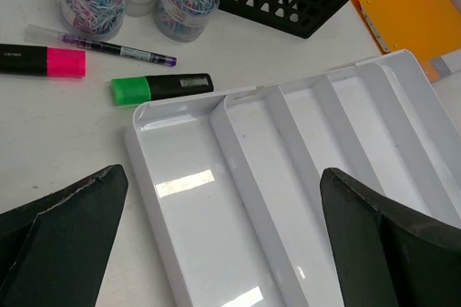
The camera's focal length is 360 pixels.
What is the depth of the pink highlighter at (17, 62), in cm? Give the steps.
Physical span: about 2.6 cm
Opposite edges: (17, 74), (19, 44)
Apparent span = sqrt((19 - 17)^2 + (74 - 44)^2) = 30 px
Depth = focal length * physical span / apparent span = 360 * 2.6 / 30 = 31.2 cm
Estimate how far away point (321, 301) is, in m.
0.36
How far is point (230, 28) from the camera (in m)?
0.44
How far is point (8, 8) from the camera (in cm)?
32.7
